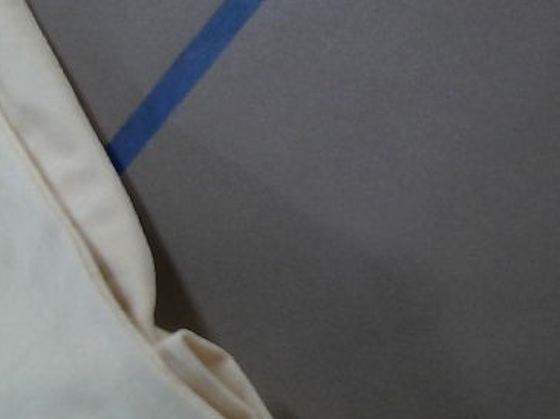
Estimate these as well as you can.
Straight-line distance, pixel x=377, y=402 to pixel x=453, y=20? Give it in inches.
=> 3.9 in
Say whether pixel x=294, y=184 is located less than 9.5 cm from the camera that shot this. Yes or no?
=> no
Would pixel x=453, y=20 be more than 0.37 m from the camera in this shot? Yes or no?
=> no
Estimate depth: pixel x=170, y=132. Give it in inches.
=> 8.1 in
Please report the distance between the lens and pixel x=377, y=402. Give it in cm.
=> 17.2 cm
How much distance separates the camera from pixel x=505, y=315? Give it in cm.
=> 16.6 cm
